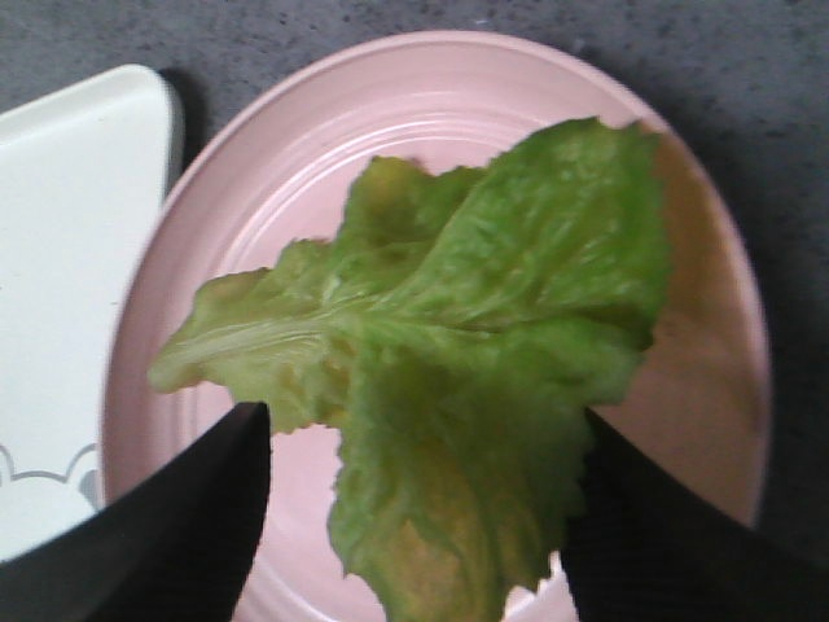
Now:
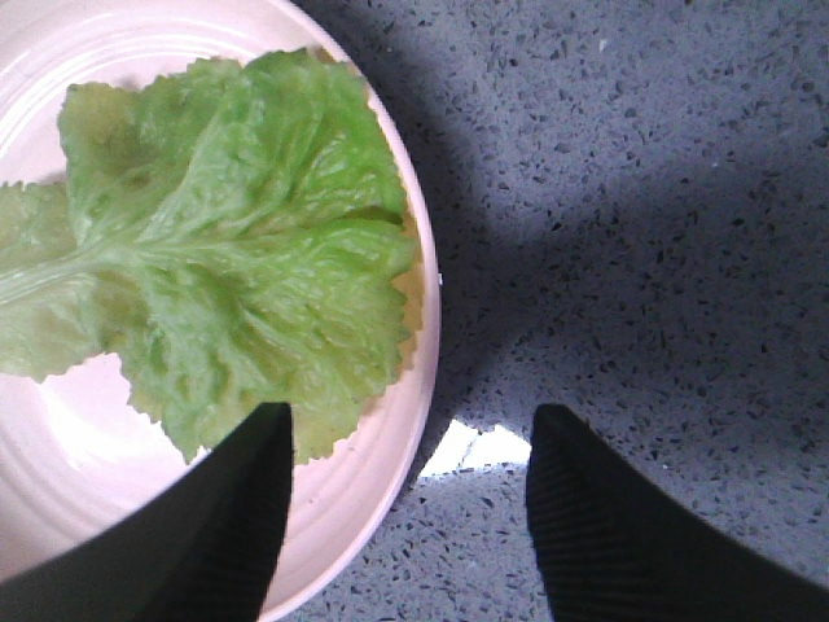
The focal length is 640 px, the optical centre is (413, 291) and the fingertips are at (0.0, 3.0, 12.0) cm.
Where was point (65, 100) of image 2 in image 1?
[364, 168]
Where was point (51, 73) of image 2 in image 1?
[355, 140]
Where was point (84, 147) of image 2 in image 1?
[362, 213]
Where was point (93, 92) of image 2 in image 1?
[392, 166]
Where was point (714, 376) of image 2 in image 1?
out of view
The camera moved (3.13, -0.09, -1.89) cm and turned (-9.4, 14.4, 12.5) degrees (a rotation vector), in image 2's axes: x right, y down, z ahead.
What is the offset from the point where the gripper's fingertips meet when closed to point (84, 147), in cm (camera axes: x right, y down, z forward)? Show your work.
In image 1: (362, 213)
Lens distortion: small
Corrected for the turn = (362, 213) rotated by (9.4, -14.4, -12.5) degrees = (160, 129)
Parallax in x = 160 − 84 = 76 px
Pixels from centre = 160 − 413 = -253 px
Depth = (focal length × move right − pixels from centre × move ahead) / parallax = (640 × 3.13 − (-253) × (-1.89)) / 76 = (2003.2 − 478.17) / 76 = 1525.03 / 76 = 20.1 cm
Right of the camera = (x − centre x) × depth / focal length = (84 − 413) × 20.1 / 640 = -10.3 cm
Down from the camera = (y − centre y) × depth / focal length = (147 − 291) × 20.1 / 640 = -4.5 cm
Offset = (right, down, depth) − fingertips = (-10.3, -4.5, 20.1) − (0.0, 3.0, 12.0) = (-10.3, -7.5, 8.1) cm
Between the fingers? no
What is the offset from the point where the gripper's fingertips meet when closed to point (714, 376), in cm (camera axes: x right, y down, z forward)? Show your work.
In image 1: out of view, so can't triangulate
Depth ≈ 17.0 cm
Right of the camera = (x − centre x) × depth / focal length = (714 − 413) × 17.0 / 640 = 8.0 cm
Down from the camera = (y − centre y) × depth / focal length = (376 − 291) × 17.0 / 640 = 2.3 cm
Offset = (right, down, depth) − fingertips = (8.0, 2.3, 17.0) − (0.0, 3.0, 12.0) = (8.0, -0.7, 5.0) cm
Between the fingers? no
